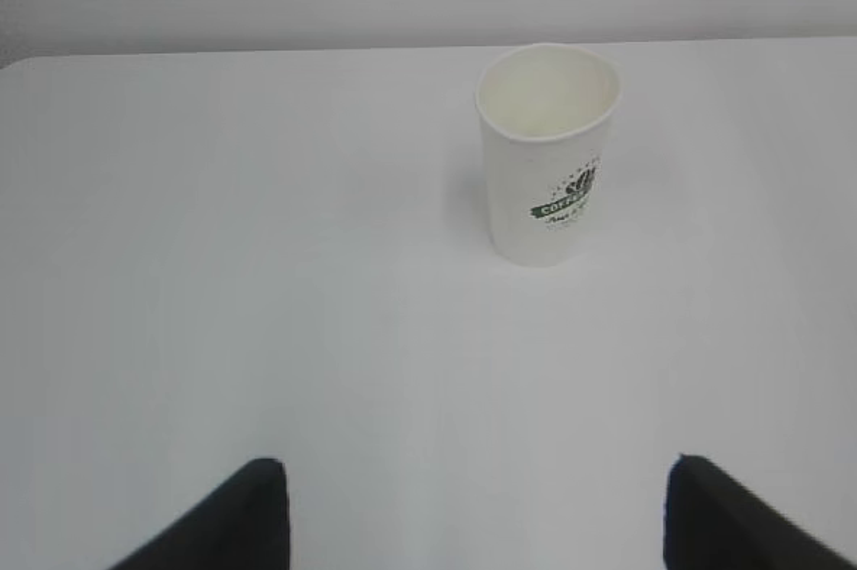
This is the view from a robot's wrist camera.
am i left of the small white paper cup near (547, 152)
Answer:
yep
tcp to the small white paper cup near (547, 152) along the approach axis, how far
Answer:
11.2 in
